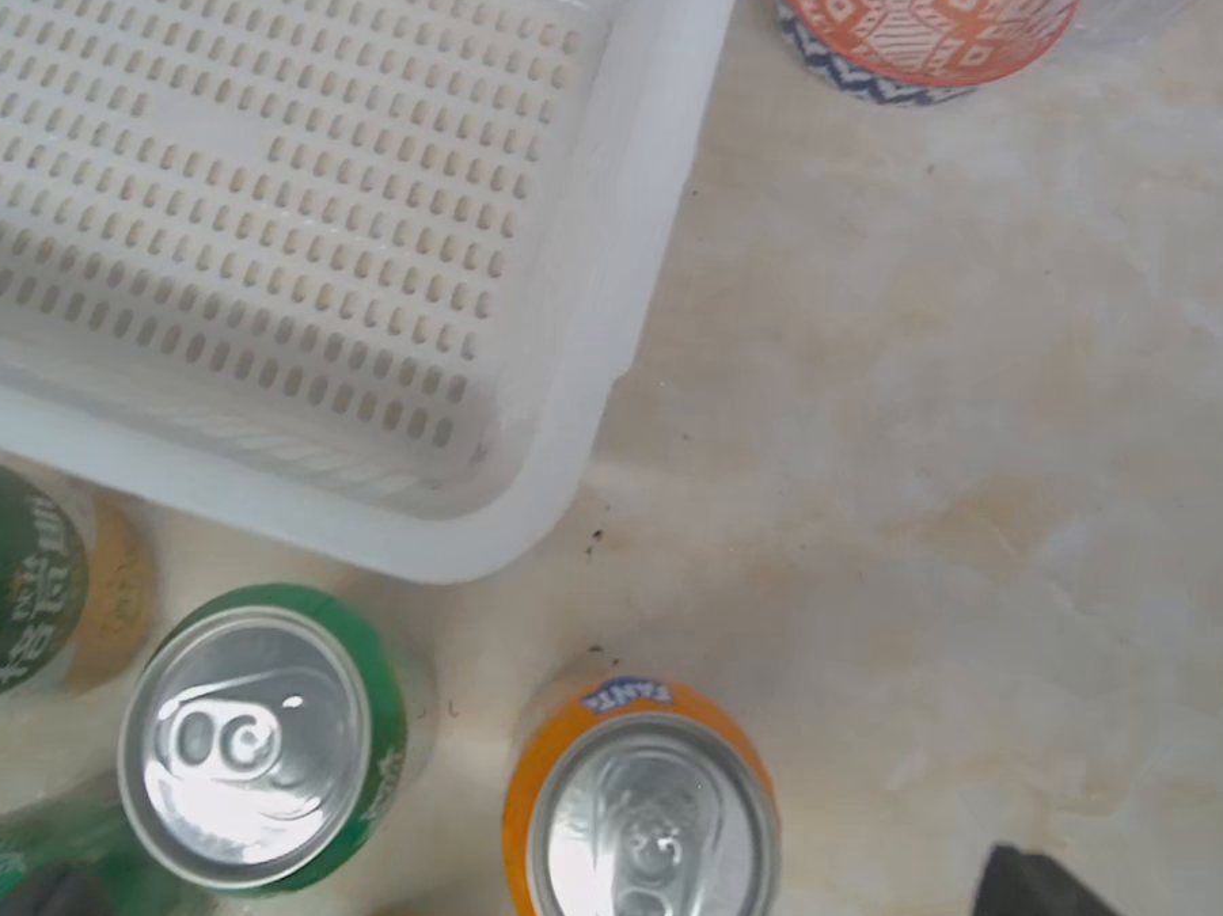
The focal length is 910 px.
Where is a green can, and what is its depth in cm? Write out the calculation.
Pixel: (280, 722)
Edge pixels: (155, 655), (375, 824)
Size in the image = sqrt((375 - 155)^2 + (824 - 655)^2) = 277 px
Real size: about 6.0 cm
Depth = focal length * real size / size in the image = 910 * 6.0 / 277 = 19.7 cm
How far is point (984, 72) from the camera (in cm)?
32.8
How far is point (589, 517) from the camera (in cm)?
32.3
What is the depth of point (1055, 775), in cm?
30.7
